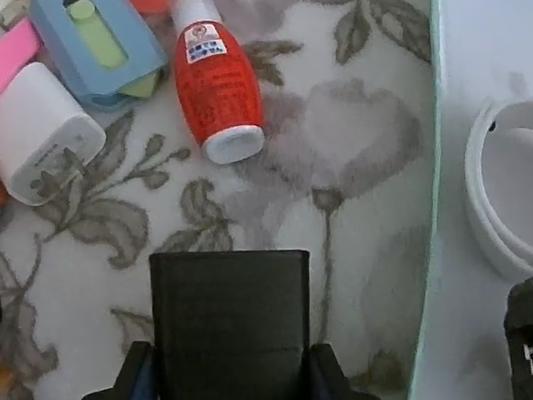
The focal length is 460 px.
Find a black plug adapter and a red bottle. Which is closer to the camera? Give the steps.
Black plug adapter: at (231, 313), depth ≈ 10.7 cm
Red bottle: at (210, 66), depth ≈ 15.0 cm
Depths: 10.7 < 15.0
Closer to the camera: black plug adapter
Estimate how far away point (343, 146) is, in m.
0.150
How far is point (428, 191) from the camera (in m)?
0.139
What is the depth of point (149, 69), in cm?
16.5
